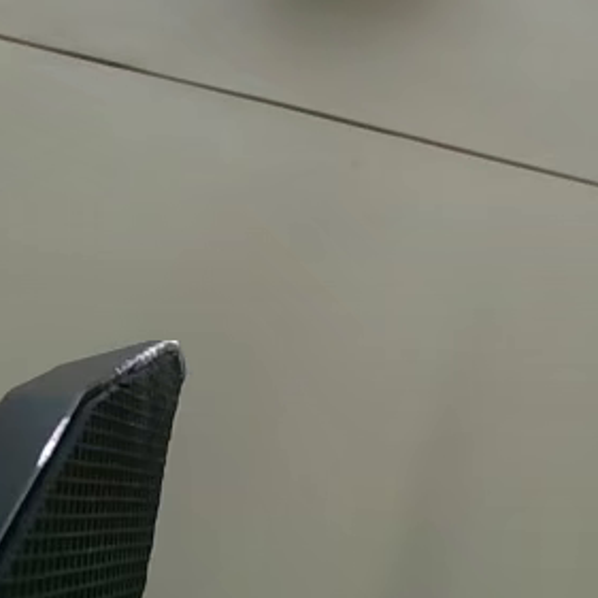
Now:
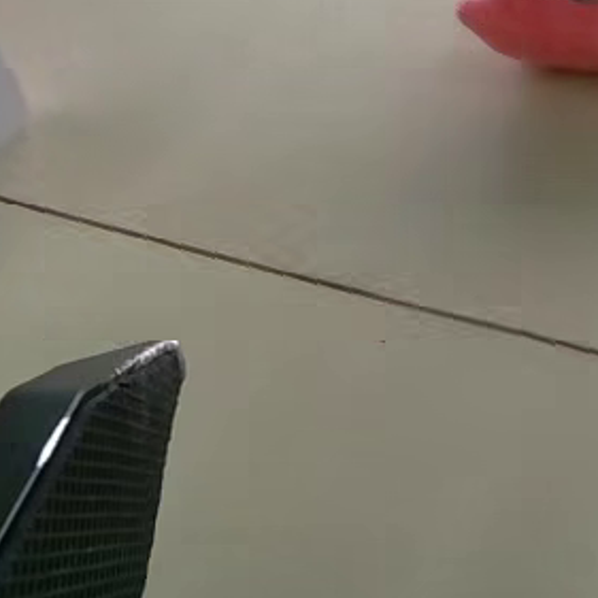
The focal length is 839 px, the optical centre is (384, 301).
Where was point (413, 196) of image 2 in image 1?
out of view
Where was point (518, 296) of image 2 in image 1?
[281, 76]
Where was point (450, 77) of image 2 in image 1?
out of view
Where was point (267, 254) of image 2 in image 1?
[42, 34]
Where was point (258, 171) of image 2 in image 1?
out of view
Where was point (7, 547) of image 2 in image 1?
on the gripper
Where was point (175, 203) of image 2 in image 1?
out of view
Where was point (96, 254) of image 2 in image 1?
out of view
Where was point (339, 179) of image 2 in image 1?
out of view
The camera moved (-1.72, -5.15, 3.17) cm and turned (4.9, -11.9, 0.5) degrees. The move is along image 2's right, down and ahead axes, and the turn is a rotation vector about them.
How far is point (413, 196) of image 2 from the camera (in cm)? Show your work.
Match in image 1: out of view, so can't triangulate
Depth ~ 30.4 cm
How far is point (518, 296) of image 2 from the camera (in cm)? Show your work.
Match in image 1: (281, 76)
Lens distortion: small
Without the rotation = (281, 76) rotated by (-4.9, 11.9, -0.5) degrees = (455, 152)
Disparity in y = 152 - 296 = -144 px
Pixels from centre = 152 - 301 = -149 px
Depth = (focal length * move down - pixels from centre * move ahead) / disparity = (839 * (-5.15) - (-149) * 3.17) / (-144) = (-4320.85 - (-472.33)) / (-144) = -3848.52 / (-144) = 26.7 cm
